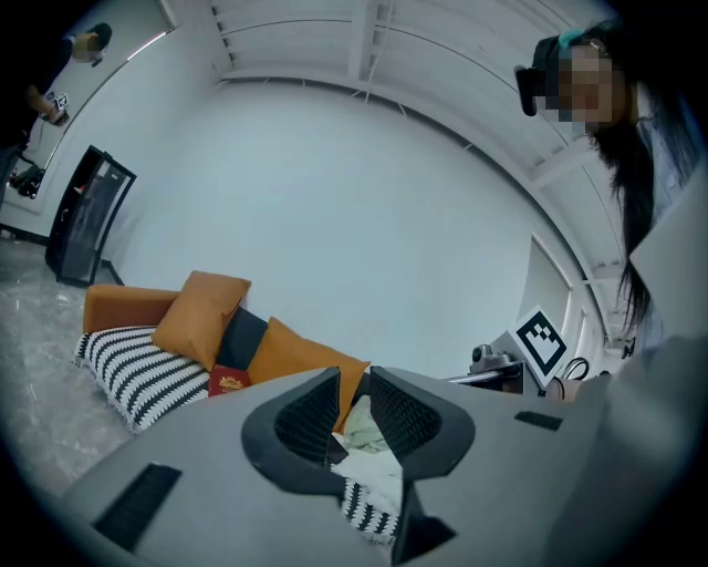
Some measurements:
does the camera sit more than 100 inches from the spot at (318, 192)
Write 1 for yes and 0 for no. 0
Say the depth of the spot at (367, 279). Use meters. 1.015 meters
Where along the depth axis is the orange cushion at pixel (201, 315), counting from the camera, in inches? 24.8 inches
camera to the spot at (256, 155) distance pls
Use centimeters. 102.5 centimeters
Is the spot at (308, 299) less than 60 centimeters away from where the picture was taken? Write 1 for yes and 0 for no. 0
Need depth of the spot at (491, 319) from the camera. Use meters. 1.078 meters
